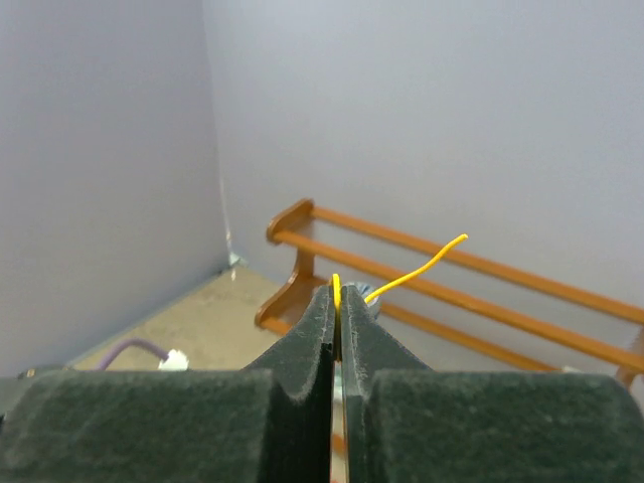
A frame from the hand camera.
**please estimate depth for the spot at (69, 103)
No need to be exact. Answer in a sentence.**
The range from the camera to the spot at (69, 103) is 70 centimeters.

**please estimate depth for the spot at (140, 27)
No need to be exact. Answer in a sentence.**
The range from the camera to the spot at (140, 27) is 74 centimeters.

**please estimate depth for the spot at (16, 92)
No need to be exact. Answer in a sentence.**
The range from the camera to the spot at (16, 92) is 64 centimeters.

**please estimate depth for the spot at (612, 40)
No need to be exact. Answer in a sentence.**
The range from the camera to the spot at (612, 40) is 44 centimeters.

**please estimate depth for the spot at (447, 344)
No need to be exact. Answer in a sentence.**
The range from the camera to the spot at (447, 344) is 64 centimeters.

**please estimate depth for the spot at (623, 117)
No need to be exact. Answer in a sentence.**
The range from the camera to the spot at (623, 117) is 46 centimeters.

